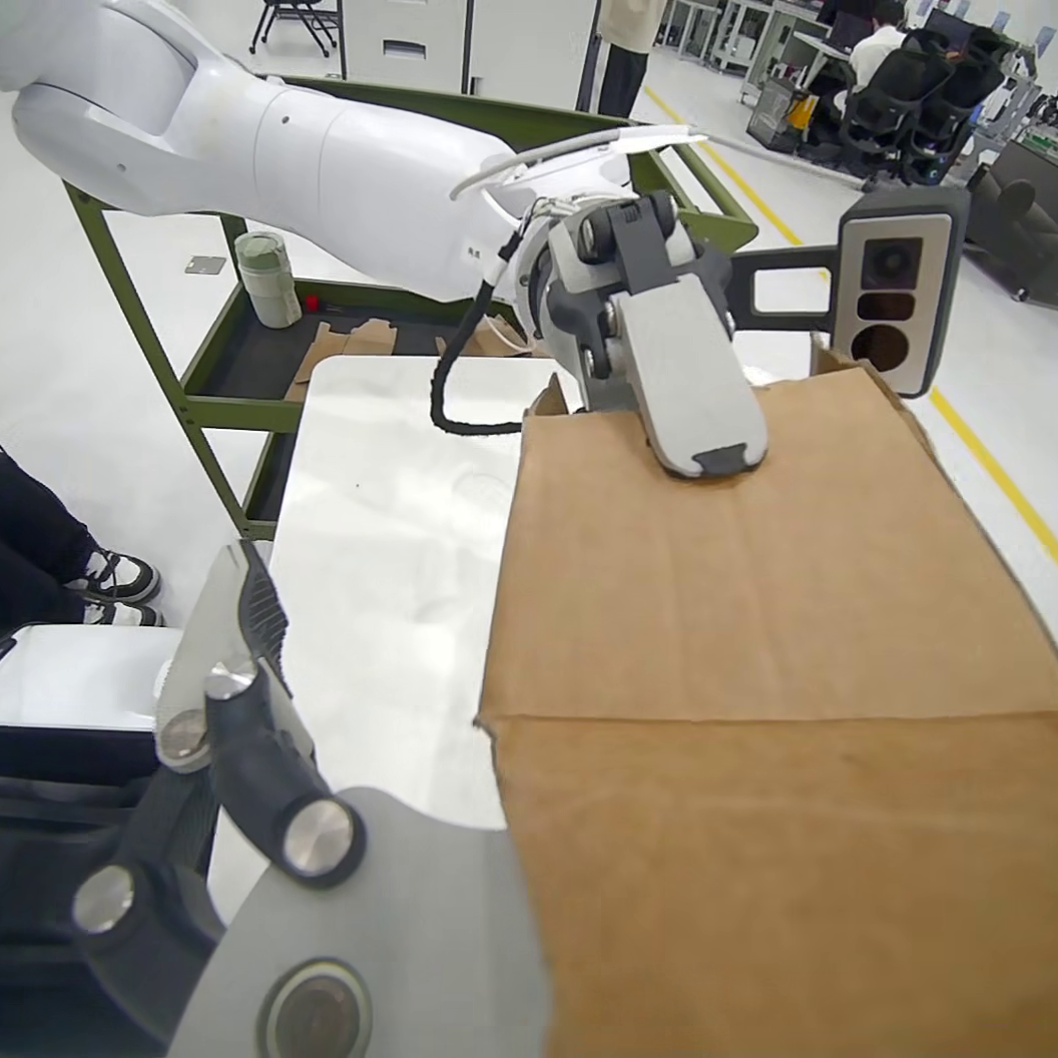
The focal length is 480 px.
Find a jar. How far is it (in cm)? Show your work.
Position in the image: (269, 279)
Opposite edges: (243, 286), (291, 273)
Size in pixels = √((291 − 243)² + (286 − 273)²) = 50 px
Real size ≈ 7.9 cm
Depth = focal length × real size ÷ size in pixels = 480 × 7.9 ÷ 50 = 75.8 cm
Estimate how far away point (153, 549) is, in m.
1.046
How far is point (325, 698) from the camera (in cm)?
36.6
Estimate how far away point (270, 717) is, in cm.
7.5
